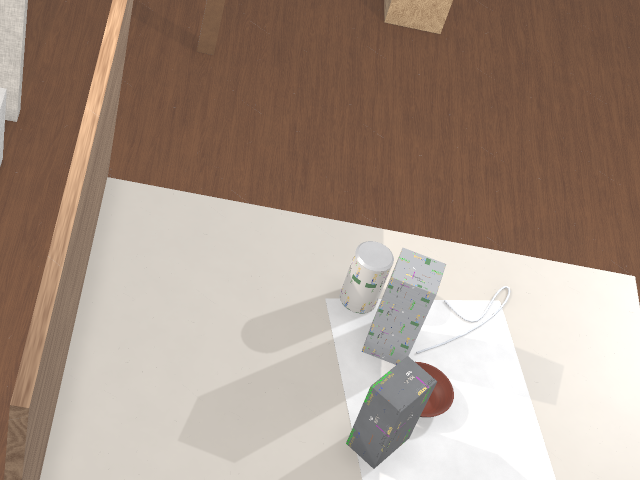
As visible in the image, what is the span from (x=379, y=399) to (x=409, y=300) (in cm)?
19.6

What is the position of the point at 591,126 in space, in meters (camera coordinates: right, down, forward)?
(0.830, -0.347, 3.940)

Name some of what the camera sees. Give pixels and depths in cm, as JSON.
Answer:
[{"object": "box", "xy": [404, 306], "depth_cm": 204.8}]

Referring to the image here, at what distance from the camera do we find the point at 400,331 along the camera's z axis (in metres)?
2.091

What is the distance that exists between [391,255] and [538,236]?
1.502 meters

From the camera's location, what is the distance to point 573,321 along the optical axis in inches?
90.89

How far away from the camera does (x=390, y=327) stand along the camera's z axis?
209.2cm

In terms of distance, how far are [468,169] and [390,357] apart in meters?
1.624

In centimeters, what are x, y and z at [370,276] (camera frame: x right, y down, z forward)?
(8.4, 6.0, 213.1)

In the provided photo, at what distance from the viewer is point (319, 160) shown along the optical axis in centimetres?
357.4

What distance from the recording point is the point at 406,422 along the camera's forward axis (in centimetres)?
196.5

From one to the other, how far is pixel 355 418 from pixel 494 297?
0.393 meters

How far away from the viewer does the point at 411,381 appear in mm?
1931

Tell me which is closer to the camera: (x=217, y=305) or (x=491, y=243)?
(x=217, y=305)

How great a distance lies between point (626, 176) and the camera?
382.1cm

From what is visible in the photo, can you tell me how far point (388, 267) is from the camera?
83.87 inches

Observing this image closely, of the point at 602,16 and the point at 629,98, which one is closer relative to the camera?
the point at 629,98

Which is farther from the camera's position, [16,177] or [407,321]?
[16,177]
